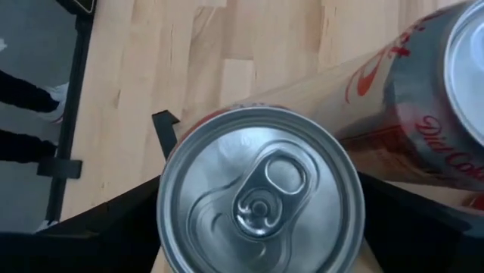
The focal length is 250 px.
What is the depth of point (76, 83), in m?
0.349
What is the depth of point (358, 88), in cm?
10.9
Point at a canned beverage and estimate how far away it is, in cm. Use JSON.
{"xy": [261, 202], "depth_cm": 7.6}
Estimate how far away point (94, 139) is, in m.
0.341
